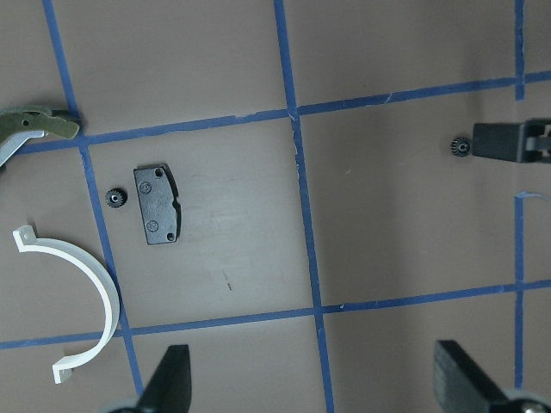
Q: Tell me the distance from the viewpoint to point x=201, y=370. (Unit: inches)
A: About 20.1 inches from the camera.
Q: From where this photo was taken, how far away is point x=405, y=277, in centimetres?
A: Around 47.6 centimetres.
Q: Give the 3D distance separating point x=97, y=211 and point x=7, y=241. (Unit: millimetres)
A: ~120 millimetres
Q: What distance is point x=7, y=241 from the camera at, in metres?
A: About 0.477 metres from the camera.
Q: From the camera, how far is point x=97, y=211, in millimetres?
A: 467 millimetres from the camera.
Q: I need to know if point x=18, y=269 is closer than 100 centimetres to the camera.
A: yes
